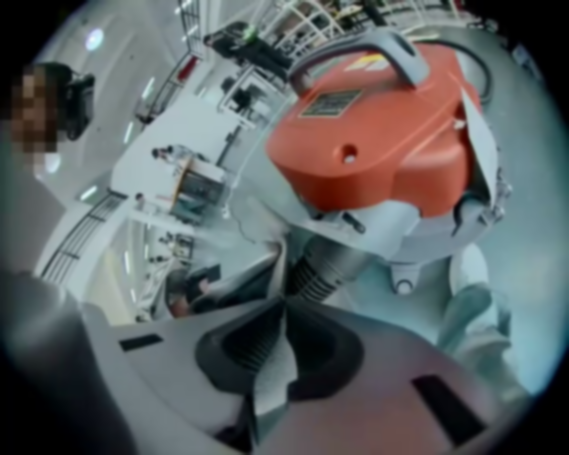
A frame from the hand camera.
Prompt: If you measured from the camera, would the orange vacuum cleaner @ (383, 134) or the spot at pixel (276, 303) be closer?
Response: orange vacuum cleaner @ (383, 134)

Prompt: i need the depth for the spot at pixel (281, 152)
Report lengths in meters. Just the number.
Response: 0.112

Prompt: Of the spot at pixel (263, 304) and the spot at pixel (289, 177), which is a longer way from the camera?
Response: spot at pixel (289, 177)

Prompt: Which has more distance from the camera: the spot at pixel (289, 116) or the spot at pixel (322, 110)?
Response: spot at pixel (289, 116)

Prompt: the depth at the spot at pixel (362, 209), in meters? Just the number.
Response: 0.089

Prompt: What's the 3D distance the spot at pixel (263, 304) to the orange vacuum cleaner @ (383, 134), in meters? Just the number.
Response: 0.130

